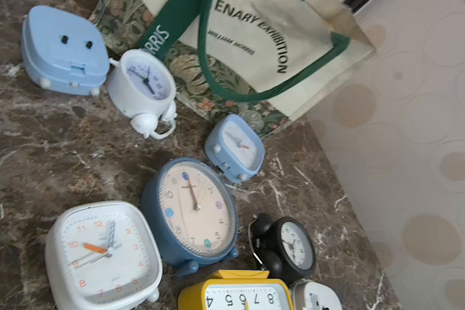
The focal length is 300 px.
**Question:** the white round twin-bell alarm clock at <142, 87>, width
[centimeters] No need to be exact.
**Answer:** Around 12 centimetres across.

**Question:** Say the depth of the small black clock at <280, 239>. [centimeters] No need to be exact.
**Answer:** Roughly 41 centimetres.

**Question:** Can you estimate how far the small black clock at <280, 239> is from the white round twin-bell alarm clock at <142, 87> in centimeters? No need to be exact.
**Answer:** That's roughly 27 centimetres.

